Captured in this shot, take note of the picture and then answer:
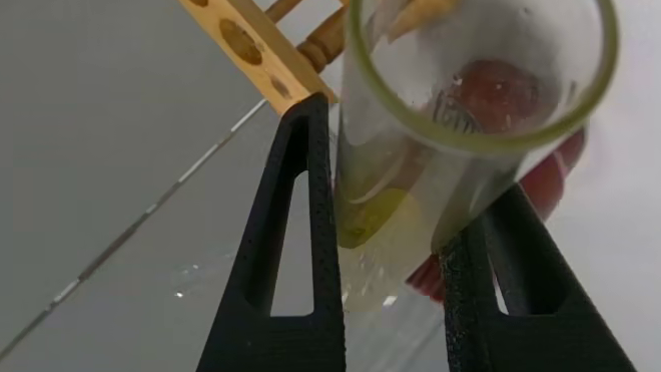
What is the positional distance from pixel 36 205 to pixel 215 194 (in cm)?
11.5

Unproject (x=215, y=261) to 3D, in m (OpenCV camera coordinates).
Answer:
(-0.079, 0.051, 0.453)

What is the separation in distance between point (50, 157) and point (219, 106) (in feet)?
0.382

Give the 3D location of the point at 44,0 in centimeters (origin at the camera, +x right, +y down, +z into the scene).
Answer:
(-18.4, -12.0, 40.7)

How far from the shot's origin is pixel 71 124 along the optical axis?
1.358 ft

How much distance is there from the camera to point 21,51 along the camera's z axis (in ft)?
1.317

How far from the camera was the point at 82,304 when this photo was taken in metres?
0.417

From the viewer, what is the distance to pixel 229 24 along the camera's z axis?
0.829ft

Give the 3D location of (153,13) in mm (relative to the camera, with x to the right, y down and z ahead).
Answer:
(-121, -119, 436)

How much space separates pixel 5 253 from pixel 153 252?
90 mm

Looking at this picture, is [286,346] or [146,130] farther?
[146,130]

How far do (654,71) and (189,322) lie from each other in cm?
32.7

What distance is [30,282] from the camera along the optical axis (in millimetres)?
405

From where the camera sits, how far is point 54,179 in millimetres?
410

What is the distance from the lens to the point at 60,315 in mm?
412

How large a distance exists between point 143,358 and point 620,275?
11.83 inches

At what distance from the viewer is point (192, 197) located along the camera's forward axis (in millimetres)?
446

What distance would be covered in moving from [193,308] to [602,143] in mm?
284

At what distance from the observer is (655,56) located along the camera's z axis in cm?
23.7
